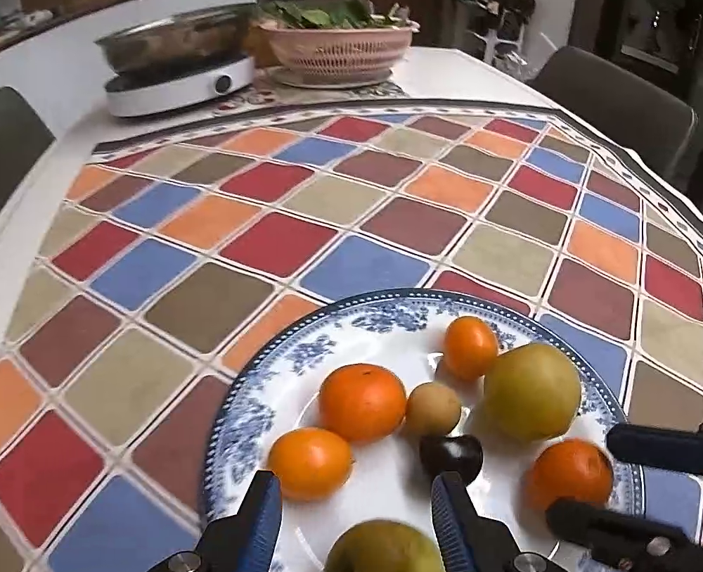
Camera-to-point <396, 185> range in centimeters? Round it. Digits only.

39

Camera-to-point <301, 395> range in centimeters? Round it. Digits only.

21

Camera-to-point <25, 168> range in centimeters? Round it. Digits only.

61

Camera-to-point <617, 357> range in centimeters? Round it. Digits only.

24

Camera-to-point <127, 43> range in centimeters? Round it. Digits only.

51

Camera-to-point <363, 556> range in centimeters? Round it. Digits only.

12

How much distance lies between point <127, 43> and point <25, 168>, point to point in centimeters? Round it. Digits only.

31

